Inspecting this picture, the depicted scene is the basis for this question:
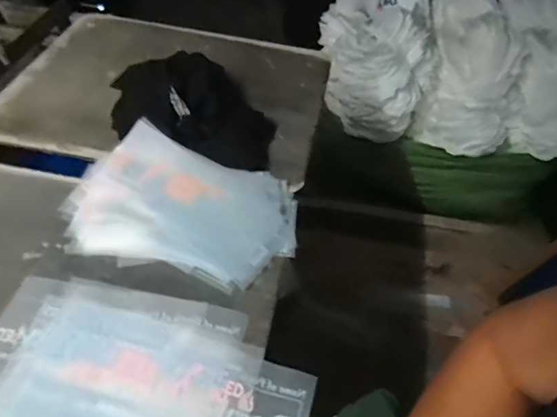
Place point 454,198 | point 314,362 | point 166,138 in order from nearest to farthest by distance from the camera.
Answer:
point 166,138
point 314,362
point 454,198

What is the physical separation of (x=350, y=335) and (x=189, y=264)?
86.7 centimetres

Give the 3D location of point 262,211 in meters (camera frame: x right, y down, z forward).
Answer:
(-0.023, 0.004, 0.643)

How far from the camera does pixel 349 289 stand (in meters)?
1.39

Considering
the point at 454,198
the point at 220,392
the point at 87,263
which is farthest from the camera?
the point at 454,198

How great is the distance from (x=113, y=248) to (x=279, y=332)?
743mm

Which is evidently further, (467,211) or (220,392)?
(467,211)

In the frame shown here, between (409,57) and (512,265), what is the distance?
35.24 inches

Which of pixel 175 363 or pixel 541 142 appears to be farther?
pixel 541 142

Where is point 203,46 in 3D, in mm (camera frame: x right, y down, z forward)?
(-157, -344, 919)

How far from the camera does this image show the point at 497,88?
1.38 m

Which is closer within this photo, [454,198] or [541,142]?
[541,142]

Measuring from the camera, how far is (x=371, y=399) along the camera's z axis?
1.779ft

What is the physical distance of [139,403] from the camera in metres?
0.51

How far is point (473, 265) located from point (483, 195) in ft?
0.93

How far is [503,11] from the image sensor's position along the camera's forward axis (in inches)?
61.16

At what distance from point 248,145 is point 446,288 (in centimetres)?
110.8

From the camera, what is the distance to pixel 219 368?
1.729 ft

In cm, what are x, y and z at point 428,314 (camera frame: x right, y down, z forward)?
(51.0, 35.8, 146.1)

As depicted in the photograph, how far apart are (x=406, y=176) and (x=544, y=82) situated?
563 mm

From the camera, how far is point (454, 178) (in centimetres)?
161.1

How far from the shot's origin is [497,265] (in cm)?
160.7

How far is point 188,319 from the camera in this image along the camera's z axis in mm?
562
